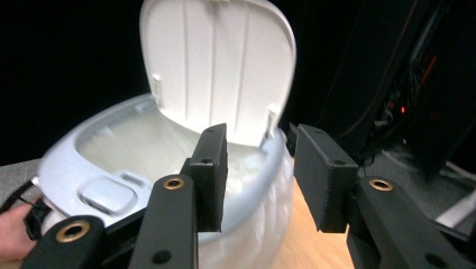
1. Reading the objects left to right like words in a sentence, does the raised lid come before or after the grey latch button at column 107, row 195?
after
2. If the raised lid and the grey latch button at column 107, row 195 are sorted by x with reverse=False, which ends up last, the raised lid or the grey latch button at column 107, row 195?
the raised lid
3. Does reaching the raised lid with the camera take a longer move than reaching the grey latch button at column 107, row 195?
yes
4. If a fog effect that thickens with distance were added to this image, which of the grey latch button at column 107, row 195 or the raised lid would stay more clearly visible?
the grey latch button
